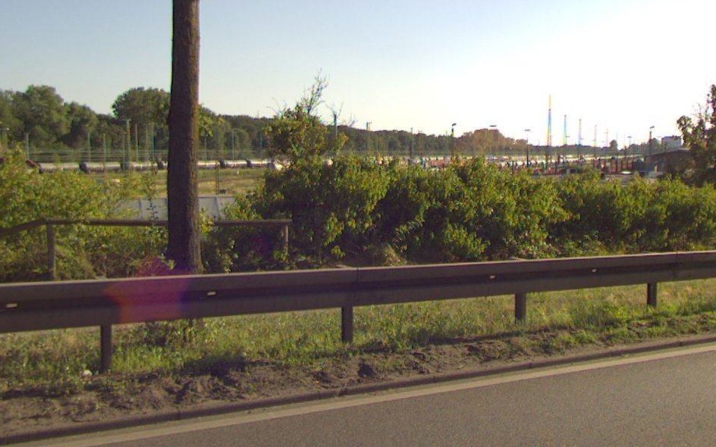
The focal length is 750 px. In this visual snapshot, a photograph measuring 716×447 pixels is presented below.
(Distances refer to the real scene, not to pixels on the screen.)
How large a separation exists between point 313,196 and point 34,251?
409 centimetres

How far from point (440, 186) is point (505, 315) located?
4.85m

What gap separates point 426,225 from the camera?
1346cm

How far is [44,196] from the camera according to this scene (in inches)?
360

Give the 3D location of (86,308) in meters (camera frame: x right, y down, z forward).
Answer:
(-1.80, 0.54, 5.02)

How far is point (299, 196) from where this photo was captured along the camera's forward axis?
11400 millimetres

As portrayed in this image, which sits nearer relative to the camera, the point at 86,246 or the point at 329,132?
the point at 86,246

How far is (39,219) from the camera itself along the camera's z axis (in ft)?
28.1

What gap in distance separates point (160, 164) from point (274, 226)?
433 cm

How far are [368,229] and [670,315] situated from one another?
15.2ft

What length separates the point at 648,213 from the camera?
14.6m

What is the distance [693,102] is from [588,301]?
49.3 feet

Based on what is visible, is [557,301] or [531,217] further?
[531,217]

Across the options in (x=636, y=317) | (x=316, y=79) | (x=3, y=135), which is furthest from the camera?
(x=316, y=79)

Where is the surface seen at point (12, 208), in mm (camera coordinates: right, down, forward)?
(-4064, -175, 8816)

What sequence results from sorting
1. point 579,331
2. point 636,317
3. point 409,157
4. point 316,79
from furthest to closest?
point 316,79, point 409,157, point 636,317, point 579,331

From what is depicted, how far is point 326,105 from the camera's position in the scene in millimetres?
17912

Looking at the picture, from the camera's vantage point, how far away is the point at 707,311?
8.14m

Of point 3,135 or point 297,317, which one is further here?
point 3,135

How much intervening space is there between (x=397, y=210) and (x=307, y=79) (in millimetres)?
6298

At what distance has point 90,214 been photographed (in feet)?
32.4

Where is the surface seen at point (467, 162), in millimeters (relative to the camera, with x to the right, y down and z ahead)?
(1905, -1033, 12920)

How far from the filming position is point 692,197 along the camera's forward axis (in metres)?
15.3
